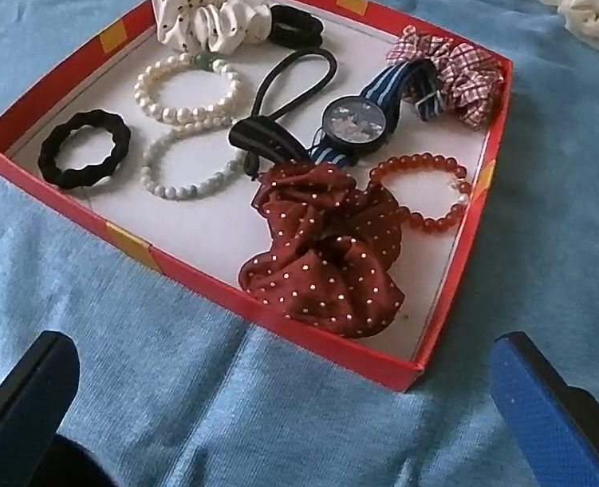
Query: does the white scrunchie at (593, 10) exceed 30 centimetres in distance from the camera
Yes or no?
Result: yes
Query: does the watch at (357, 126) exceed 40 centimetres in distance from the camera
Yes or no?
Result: no
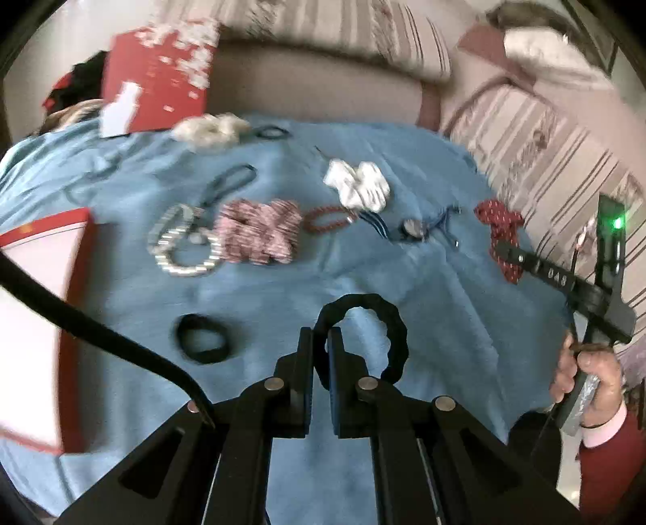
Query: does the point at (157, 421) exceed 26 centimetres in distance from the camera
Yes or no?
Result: no
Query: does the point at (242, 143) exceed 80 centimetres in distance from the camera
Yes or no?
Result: no
